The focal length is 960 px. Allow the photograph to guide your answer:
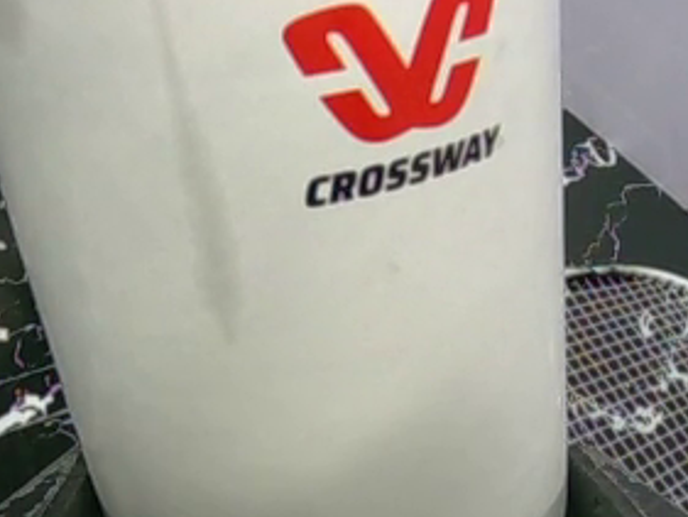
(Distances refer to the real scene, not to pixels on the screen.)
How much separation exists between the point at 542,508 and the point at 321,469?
0.034 m

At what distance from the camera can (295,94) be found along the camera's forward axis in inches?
3.17

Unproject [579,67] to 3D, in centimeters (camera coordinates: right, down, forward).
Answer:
(16.8, -13.5, 69.5)

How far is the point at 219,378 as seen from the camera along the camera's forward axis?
3.62 inches

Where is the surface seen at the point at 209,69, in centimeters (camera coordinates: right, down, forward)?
(-1.1, -1.5, 7.9)

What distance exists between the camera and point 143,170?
0.084 m

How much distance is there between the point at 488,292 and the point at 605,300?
0.514 m

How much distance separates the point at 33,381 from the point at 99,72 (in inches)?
13.71

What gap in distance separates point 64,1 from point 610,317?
536 millimetres

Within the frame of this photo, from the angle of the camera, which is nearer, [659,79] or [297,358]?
[297,358]

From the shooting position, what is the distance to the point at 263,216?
0.085m

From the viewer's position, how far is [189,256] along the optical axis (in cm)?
8.7

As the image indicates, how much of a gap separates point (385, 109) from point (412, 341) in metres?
0.023

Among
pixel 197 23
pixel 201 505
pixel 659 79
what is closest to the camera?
pixel 197 23

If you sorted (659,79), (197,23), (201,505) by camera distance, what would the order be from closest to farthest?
(197,23)
(201,505)
(659,79)

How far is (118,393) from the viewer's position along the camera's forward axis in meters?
0.098

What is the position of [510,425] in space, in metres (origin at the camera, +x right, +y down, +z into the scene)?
(0.018, 0.018, 0.104)

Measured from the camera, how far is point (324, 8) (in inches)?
3.08

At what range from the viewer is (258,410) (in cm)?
9.3

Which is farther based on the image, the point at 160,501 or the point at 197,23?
the point at 160,501

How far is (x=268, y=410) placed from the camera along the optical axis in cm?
9.2

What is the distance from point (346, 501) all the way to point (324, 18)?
4.8cm
